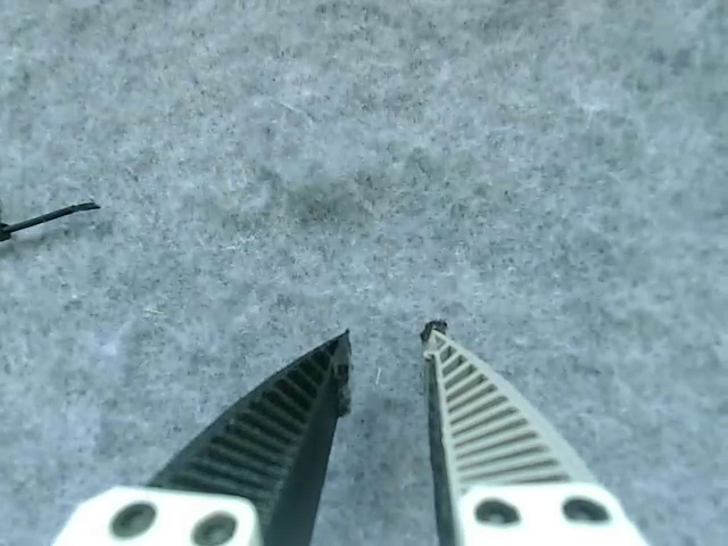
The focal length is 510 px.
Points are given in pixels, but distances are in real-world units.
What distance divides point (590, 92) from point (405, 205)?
53 mm

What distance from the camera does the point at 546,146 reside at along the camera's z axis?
129mm

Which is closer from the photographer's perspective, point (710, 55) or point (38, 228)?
point (710, 55)

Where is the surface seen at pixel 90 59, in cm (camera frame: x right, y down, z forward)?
(-8.3, -6.4, 15.6)

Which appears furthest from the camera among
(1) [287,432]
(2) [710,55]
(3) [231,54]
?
(3) [231,54]

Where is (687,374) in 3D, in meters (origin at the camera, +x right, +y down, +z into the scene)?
(0.076, 0.024, 0.120)

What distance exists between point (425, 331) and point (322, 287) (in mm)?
30

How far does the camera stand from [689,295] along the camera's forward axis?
0.121 m

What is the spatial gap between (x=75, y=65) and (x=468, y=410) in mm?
151

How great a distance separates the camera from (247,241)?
5.64 inches

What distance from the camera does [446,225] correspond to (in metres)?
0.133

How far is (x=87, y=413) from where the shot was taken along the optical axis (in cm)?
15.1

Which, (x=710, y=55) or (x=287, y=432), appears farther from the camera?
(x=710, y=55)

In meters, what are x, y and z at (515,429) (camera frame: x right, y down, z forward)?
(0.027, 0.028, 0.093)

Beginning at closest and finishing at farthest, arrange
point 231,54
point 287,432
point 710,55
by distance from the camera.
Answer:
point 287,432 → point 710,55 → point 231,54

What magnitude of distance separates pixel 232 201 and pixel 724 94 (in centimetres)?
12.7

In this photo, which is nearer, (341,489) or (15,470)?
(341,489)

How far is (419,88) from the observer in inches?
5.36

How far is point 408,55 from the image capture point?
5.40 inches

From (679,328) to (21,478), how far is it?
0.616 feet

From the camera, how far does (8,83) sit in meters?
0.161

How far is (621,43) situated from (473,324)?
78 mm

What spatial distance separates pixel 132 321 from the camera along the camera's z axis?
14.9 centimetres
